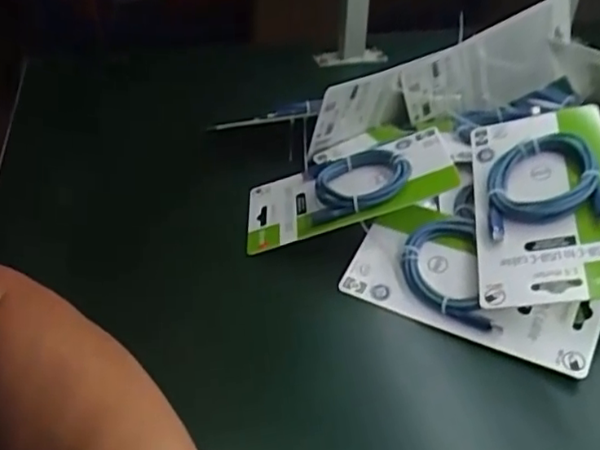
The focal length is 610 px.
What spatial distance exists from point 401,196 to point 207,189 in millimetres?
206

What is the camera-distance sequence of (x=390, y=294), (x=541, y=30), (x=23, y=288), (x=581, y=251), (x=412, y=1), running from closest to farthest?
(x=23, y=288)
(x=581, y=251)
(x=390, y=294)
(x=541, y=30)
(x=412, y=1)

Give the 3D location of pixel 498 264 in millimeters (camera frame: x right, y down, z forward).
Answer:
(143, 28, 440)

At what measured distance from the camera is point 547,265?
1.394 feet

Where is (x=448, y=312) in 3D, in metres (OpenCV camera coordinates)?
(0.107, 0.063, 0.437)

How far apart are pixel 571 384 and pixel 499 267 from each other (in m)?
0.09

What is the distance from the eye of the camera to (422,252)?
1.547ft

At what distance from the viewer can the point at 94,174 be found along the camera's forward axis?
0.54 metres

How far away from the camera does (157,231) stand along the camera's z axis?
2.088 ft

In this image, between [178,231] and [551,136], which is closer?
[551,136]

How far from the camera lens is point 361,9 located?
0.79 m

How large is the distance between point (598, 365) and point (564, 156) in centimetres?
15.7

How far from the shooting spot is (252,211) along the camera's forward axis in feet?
1.80

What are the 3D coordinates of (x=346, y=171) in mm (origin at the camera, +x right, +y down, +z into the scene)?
(41, -48, 543)

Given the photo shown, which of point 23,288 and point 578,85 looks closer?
point 23,288

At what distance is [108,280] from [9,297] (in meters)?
0.40

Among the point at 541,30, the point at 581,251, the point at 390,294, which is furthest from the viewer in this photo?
the point at 541,30

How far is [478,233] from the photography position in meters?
0.46

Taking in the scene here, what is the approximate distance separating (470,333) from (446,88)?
0.28 meters

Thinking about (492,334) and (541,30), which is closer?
(492,334)

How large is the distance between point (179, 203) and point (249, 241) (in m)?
0.14

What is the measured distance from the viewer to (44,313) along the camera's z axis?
1.018 feet

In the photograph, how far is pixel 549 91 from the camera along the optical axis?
0.67m
